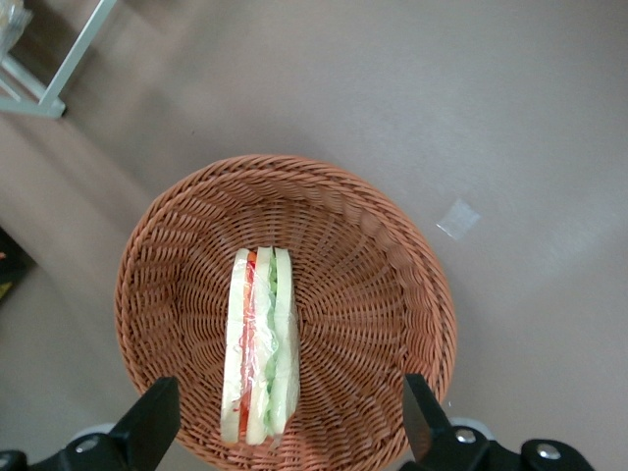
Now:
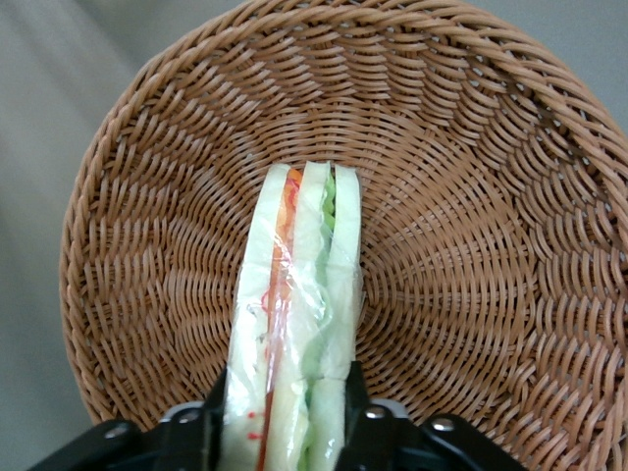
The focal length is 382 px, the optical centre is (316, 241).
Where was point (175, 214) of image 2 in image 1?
[179, 278]
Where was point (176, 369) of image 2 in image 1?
[195, 374]
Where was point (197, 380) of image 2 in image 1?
[210, 379]
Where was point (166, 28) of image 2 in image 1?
[154, 154]
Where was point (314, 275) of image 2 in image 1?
[266, 323]
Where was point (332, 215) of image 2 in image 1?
[275, 282]
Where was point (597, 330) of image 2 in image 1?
[426, 328]
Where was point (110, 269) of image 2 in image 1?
[145, 321]
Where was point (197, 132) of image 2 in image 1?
[188, 230]
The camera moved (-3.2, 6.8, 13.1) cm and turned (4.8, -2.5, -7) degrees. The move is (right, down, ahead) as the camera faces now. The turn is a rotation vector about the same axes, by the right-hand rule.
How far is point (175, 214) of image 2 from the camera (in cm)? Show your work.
In image 1: (179, 278)
Lens distortion: small
Without the rotation = (179, 278) rotated by (-4.8, 2.5, 7) degrees = (191, 294)
Disparity in y = 294 - 214 = 80 px
Pixels from centre = 294 - 241 = 53 px
Depth = (focal length · move down - pixels from centre · move ahead) / disparity = (382 · 6.8 - 53 · 13.1) / 80 = (2597.6 - 694.3) / 80 = 1903.3 / 80 = 23.8 cm
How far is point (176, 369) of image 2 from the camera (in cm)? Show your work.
In image 1: (195, 374)
Lens distortion: small
Without the rotation = (195, 374) rotated by (-4.8, 2.5, 7) degrees = (192, 394)
Disparity in y = 394 - 369 = 25 px
Pixels from centre = 394 - 241 = 153 px
Depth = (focal length · move down - pixels from centre · move ahead) / disparity = (382 · 6.8 - 153 · 13.1) / 25 = (2597.6 - 2004.3) / 25 = 593.3 / 25 = 23.7 cm
